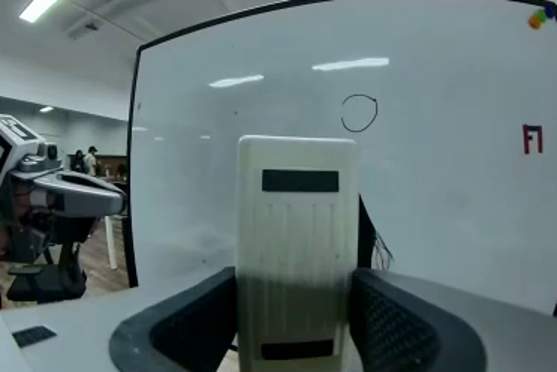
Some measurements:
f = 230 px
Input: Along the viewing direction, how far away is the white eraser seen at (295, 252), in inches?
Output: 3.6
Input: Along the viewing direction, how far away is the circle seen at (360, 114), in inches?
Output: 17.4
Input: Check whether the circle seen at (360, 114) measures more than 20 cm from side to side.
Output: No
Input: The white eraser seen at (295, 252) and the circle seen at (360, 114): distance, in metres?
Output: 0.400
